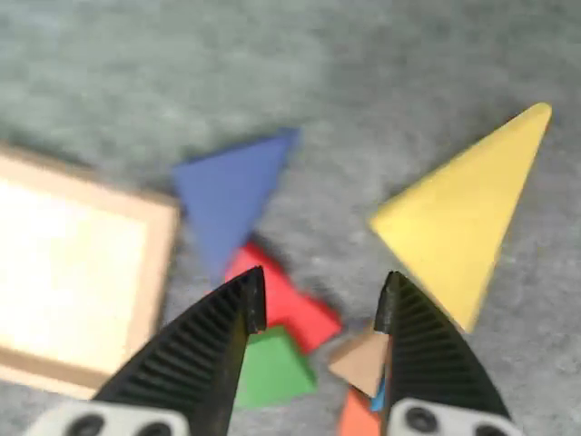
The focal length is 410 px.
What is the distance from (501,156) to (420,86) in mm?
35

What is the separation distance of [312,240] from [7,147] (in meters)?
0.117

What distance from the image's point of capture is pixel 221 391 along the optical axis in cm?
8.8

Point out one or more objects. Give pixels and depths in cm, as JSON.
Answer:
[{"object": "yellow triangle", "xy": [462, 214], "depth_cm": 14.7}]

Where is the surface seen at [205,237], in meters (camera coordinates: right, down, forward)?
(-0.035, 0.007, 0.153)

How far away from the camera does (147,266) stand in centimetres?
16.1

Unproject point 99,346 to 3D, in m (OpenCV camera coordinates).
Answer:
(-0.094, 0.060, 0.193)

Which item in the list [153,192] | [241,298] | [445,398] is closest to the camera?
[445,398]

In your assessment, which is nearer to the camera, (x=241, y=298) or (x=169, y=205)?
(x=241, y=298)

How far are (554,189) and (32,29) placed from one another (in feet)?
0.616

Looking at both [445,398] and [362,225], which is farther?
[362,225]

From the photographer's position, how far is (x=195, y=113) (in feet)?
0.466

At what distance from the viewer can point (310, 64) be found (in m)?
0.134

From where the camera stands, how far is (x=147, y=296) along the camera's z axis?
0.551ft

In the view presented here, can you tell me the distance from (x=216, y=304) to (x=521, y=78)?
119mm

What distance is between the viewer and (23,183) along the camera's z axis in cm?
14.6

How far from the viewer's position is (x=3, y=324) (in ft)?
0.618

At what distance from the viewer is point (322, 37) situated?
0.426 feet
